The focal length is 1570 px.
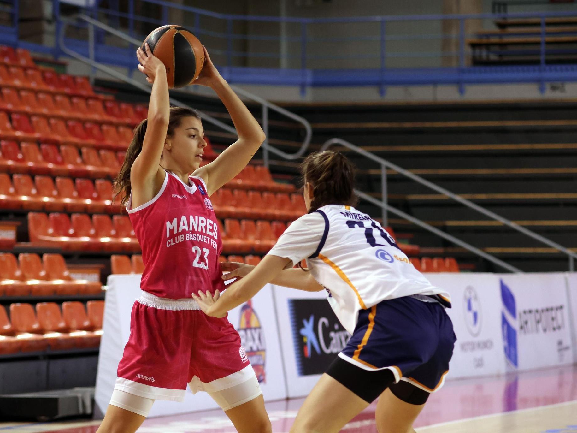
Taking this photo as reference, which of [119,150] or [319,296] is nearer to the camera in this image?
[319,296]

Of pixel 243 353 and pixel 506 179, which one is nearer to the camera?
pixel 243 353

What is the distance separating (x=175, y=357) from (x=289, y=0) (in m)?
28.4

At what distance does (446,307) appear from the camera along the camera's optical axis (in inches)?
219

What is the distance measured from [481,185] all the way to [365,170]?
2134mm

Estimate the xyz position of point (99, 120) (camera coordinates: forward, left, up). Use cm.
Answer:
(2120, 256, 130)

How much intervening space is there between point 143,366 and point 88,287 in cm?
881

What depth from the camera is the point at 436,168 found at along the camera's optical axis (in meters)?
26.9

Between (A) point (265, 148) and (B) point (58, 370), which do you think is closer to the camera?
(B) point (58, 370)

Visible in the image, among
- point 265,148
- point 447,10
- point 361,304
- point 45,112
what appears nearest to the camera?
point 361,304

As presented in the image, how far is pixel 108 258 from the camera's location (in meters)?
16.6

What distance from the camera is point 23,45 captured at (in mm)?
24012

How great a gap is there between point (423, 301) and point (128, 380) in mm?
1051

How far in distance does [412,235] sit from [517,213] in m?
1.76

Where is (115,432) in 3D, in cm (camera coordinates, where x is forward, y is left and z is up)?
(526, 58, -73)

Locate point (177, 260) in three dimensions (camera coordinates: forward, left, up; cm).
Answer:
(557, 39, -16)

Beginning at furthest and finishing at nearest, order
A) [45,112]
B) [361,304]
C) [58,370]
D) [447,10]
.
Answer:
[447,10]
[45,112]
[58,370]
[361,304]

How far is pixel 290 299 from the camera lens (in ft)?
45.0

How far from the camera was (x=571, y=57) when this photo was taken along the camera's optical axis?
2783 centimetres

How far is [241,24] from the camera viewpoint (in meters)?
33.9

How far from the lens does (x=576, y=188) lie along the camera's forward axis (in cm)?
2566

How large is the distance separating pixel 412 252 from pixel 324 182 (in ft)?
58.3

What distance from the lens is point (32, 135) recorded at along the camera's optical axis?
61.2 feet
